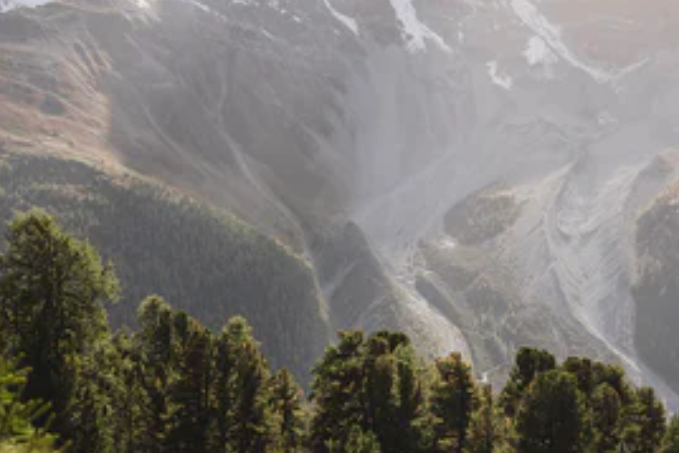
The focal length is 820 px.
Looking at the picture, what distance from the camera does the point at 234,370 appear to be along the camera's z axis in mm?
59199

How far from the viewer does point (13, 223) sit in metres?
47.9

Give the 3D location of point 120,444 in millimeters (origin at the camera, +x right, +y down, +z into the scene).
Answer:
(-15942, 16388, 63215)

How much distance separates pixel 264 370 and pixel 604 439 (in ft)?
99.9

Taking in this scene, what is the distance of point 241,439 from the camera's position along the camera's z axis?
59488mm

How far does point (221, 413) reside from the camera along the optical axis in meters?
58.4

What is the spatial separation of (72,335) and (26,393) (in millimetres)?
3769

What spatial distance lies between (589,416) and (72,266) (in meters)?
39.1

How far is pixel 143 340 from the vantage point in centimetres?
6777

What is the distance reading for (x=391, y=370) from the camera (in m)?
65.0

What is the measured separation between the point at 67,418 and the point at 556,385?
34413 millimetres

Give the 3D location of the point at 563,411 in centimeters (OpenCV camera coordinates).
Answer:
(1737, 1426, 6035)

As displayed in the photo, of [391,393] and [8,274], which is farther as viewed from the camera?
[391,393]

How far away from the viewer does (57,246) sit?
47.6 metres

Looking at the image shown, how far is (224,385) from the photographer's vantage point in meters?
58.6

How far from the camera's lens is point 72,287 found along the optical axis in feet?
158

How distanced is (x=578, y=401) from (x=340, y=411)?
19234mm

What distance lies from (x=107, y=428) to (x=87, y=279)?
13.6 m

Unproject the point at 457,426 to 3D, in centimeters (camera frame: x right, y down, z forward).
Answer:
(1044, 1749, 6958)
